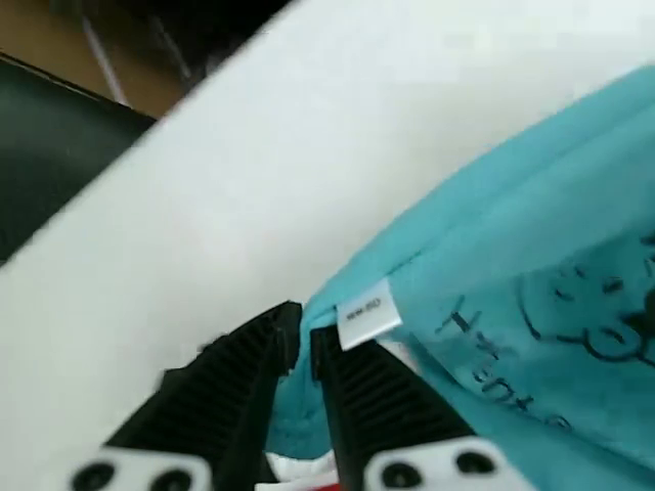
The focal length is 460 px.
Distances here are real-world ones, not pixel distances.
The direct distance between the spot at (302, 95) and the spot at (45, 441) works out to 38 centimeters.
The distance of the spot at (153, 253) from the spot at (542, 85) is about 32 centimeters.
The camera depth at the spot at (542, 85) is 27 centimeters.
